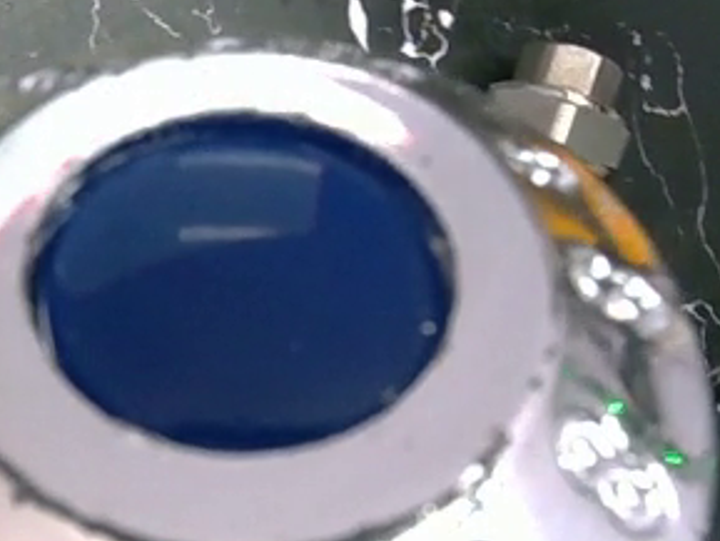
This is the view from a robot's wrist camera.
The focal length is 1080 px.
What's the distance from my viewpoint to the spot at (683,282)?
roughly 36.3cm
What depth does the camera see the spot at (247,3) at?
roughly 28.1cm
Find the depth of the spot at (295,8).
roughly 28.7cm
